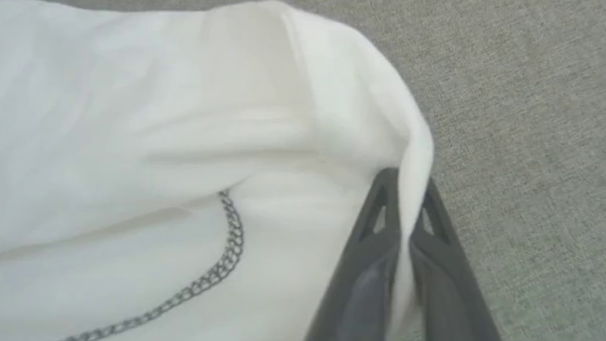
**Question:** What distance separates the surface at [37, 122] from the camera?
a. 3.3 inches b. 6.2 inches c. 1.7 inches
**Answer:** b.

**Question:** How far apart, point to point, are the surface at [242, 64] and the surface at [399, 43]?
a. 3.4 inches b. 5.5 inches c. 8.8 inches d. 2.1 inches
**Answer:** d.

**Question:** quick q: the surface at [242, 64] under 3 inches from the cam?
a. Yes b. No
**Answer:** b.

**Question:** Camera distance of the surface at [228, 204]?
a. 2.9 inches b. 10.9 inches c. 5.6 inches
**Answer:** c.

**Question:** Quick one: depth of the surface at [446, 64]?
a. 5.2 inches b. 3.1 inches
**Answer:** a.

